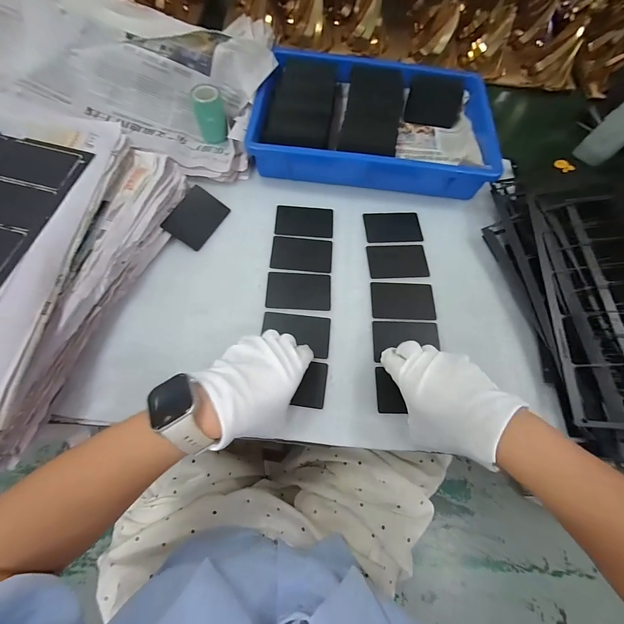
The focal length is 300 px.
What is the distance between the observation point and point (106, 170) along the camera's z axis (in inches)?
14.34

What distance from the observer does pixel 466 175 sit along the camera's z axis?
1.382 ft

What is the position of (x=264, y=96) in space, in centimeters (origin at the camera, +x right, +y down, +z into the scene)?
(-7.1, -32.3, 44.8)

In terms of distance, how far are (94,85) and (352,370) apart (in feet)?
1.804

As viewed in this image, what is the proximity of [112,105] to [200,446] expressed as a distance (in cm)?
51.1

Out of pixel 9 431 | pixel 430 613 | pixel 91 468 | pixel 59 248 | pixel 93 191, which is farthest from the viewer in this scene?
pixel 430 613

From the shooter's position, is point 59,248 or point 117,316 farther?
point 117,316

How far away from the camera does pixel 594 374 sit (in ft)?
1.056

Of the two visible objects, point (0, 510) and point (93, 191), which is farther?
point (93, 191)

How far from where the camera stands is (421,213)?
1.498 feet

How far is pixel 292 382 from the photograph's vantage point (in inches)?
11.49

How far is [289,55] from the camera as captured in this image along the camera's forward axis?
19.18 inches

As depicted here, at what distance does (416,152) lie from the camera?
504 millimetres

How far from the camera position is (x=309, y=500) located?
431mm

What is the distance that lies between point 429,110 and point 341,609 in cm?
68.6

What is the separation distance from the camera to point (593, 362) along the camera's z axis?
0.326 meters

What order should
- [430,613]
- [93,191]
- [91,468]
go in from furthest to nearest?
[430,613]
[93,191]
[91,468]

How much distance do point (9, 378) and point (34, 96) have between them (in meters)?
0.385

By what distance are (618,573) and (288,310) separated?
13.97 inches

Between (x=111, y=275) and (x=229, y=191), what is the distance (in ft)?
0.664

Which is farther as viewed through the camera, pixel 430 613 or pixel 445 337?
pixel 430 613

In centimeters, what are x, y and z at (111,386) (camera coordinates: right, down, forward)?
(-23.7, 8.8, 35.3)

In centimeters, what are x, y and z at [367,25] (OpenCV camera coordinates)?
(10.4, -53.5, 55.8)
